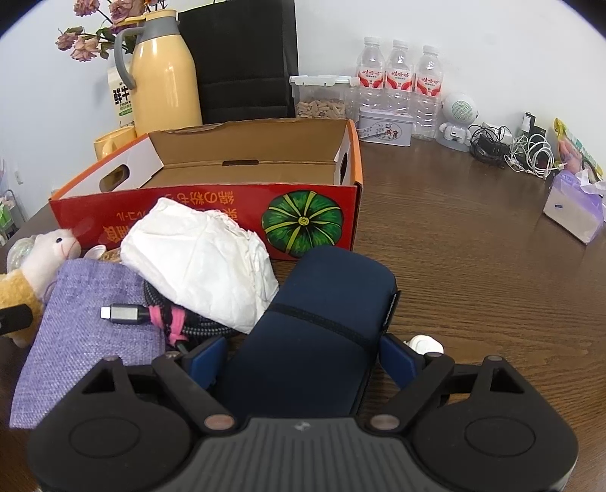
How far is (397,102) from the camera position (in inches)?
19.33

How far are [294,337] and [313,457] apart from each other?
0.306ft

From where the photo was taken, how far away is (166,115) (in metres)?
0.413

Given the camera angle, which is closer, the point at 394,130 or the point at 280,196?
the point at 280,196

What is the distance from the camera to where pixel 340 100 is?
44.7 cm

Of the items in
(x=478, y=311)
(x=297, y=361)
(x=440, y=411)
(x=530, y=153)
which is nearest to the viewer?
(x=440, y=411)

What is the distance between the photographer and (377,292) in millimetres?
168

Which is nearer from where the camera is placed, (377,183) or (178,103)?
(377,183)

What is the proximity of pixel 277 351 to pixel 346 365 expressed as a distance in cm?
3.5

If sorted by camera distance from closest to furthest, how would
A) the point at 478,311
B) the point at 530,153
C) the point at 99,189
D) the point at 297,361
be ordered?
1. the point at 297,361
2. the point at 478,311
3. the point at 99,189
4. the point at 530,153

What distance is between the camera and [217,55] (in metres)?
0.438

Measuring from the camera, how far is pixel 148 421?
0.051m

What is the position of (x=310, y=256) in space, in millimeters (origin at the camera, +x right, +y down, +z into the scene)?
(4, -11, 187)

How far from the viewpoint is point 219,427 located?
5.4 centimetres

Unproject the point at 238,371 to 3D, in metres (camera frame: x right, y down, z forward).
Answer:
(-0.029, 0.044, 0.118)

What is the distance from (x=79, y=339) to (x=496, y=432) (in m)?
0.181

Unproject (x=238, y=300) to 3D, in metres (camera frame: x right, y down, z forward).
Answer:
(-0.039, 0.016, 0.164)

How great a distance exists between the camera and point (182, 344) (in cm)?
14.7

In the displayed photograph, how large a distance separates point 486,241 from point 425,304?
0.131m

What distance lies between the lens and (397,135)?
0.473 meters

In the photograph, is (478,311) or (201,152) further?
(201,152)

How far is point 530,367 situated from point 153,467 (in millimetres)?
221

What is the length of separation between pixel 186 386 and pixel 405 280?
0.184 m
